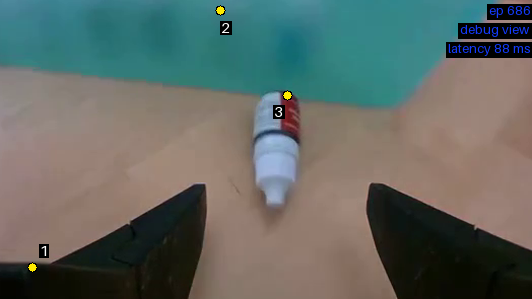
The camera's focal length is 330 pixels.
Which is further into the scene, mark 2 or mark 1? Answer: mark 2
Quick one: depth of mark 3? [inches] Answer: 5.3
